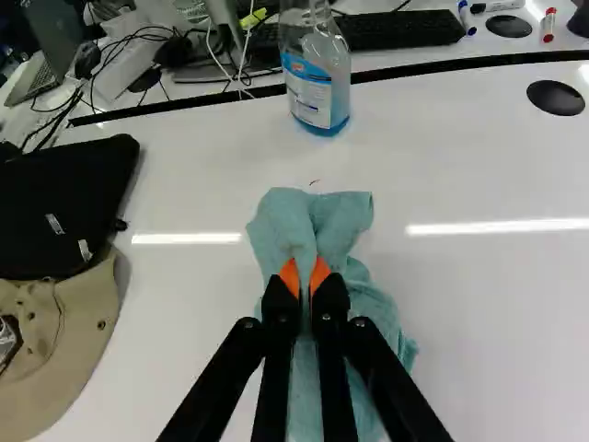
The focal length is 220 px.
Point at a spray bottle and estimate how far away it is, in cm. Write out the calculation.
Location: (316, 82)
Opposite edges: (282, 69), (350, 63)
Span in the image = √((350 - 282)² + (69 - 63)²) = 68 px
Actual span ≈ 9.8 cm
Depth = focal length × actual span / span in the image = 220 × 9.8 / 68 = 31.7 cm
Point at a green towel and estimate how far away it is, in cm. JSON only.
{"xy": [337, 214], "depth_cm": 16.3}
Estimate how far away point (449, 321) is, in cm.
24.7
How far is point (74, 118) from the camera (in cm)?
52.1
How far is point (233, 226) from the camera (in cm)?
34.0
